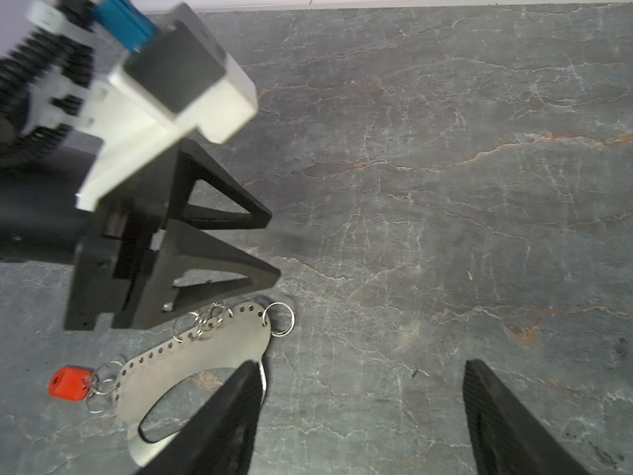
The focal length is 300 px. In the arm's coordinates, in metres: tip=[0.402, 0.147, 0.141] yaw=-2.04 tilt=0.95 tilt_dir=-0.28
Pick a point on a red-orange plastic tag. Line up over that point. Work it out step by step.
Red-orange plastic tag: pixel (67, 382)
Going straight down, the gripper lands at: (406, 370)
Offset right in the picture ≈ -0.305 m
Offset up in the picture ≈ -0.008 m
Picture right, in the arm's axes = (cos(yaw), sin(yaw)) = (cos(-2.04), sin(-2.04)) = (-0.452, -0.892)
Picture up, in the arm's axes = (-sin(yaw), cos(yaw)) = (0.892, -0.452)
Move = offset right × picture right + offset up × picture up = -0.305 × (-0.452, -0.892) + (-0.008) × (0.892, -0.452) = (0.131, 0.276) m
New position = tip + move = (0.402, 0.147) + (0.131, 0.276) = (0.533, 0.423) m
Distance to move = √(0.131² + 0.276²) = 0.306 m
Lined up before the move (within 0.02 m)? 0.306 ≥ 0.02, so no
